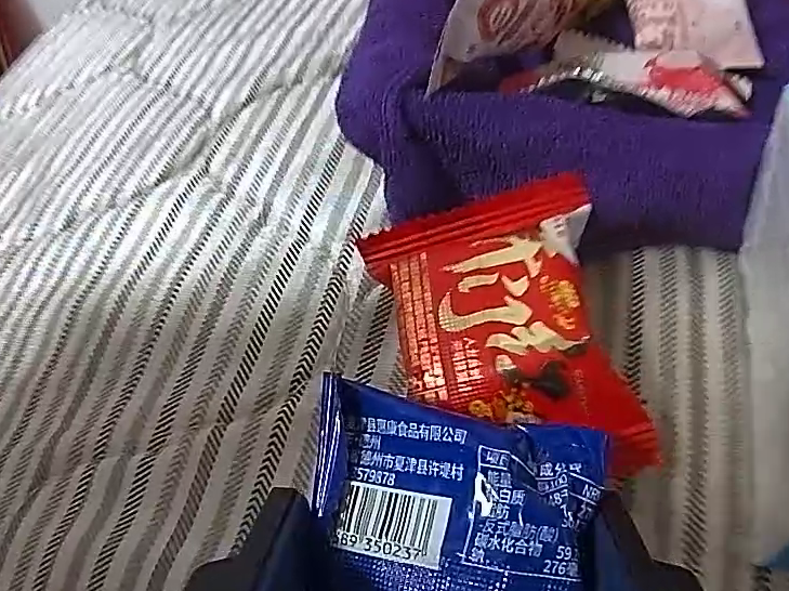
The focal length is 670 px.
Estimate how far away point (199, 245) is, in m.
0.19
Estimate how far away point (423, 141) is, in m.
0.15
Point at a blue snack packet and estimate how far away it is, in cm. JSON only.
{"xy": [458, 553], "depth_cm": 10.1}
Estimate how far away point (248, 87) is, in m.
0.24
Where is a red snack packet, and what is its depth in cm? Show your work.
Position in the image: (501, 318)
Opposite edges: (408, 382), (590, 326)
Span in the image = sqrt((590 - 408)^2 + (382 - 326)^2) = 190 px
Actual span: about 3.8 cm
Distance from the camera = focal length * actual span / span in the image = 670 * 3.8 / 190 = 13.4 cm
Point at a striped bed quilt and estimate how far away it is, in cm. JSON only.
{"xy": [86, 272], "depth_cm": 19.0}
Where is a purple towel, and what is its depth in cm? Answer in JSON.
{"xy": [540, 152], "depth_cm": 15.1}
